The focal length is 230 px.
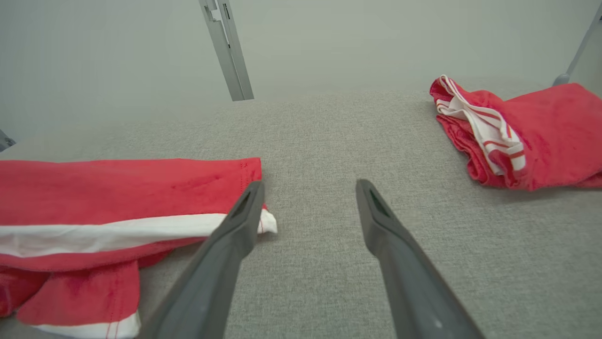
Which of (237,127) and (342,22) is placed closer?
(237,127)

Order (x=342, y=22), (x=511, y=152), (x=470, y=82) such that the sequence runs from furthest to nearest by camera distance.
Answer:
(x=342, y=22) → (x=470, y=82) → (x=511, y=152)

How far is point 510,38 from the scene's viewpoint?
598 mm

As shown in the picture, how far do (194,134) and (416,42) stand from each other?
2.031ft

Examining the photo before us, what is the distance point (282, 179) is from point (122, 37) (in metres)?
0.745

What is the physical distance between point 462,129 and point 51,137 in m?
0.650

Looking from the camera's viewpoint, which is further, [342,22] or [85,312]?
[342,22]

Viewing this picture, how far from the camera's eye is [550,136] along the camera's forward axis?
19.0cm

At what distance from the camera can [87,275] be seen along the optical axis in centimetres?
15.0

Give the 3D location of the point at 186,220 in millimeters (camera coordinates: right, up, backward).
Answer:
(-82, -38, -166)

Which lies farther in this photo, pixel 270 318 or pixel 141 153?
pixel 141 153

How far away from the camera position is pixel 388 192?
7.94 inches

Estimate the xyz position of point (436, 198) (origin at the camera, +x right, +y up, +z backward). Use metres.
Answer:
(0.112, -0.026, -0.191)

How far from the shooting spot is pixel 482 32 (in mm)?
592

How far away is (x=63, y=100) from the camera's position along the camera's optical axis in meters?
0.770

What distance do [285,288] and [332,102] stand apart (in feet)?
0.896

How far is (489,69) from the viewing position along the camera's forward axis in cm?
64.9

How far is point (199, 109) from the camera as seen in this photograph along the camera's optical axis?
396mm

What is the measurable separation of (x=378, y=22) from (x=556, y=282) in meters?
0.639

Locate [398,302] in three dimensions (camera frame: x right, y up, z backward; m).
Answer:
(0.027, -0.038, -0.065)

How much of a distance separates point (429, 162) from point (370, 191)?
158 mm

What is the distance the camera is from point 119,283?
5.85 inches

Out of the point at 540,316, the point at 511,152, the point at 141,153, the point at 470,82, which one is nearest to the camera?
the point at 540,316
